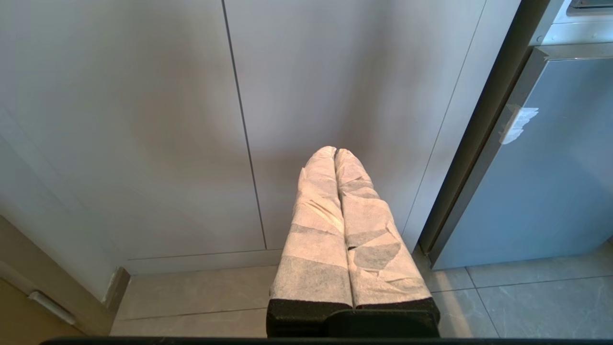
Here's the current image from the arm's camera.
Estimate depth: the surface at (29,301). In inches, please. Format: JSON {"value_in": 26.3}
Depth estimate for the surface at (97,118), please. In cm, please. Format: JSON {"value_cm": 62.9}
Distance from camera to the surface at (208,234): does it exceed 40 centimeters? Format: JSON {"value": true}
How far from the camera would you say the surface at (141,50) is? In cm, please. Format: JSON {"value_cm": 55.0}
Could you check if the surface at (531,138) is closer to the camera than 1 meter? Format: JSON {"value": true}
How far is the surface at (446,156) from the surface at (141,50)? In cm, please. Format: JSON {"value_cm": 73.0}
